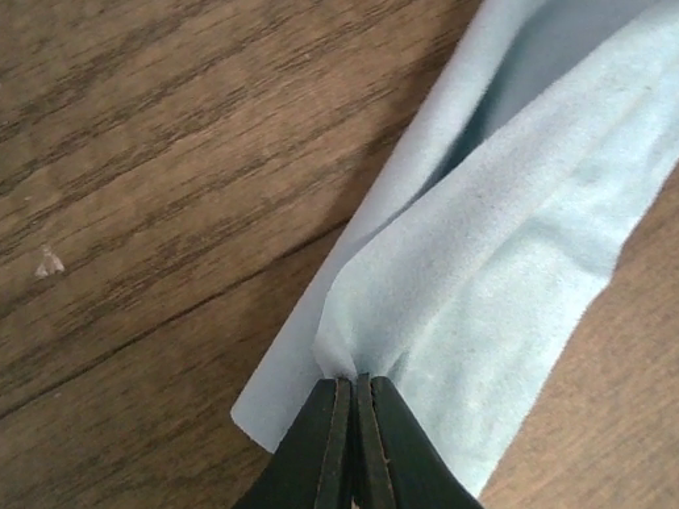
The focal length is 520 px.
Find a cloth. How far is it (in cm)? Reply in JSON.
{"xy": [570, 100], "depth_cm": 11.2}
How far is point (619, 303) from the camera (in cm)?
12.2
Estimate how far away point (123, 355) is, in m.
0.105
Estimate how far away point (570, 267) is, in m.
0.118
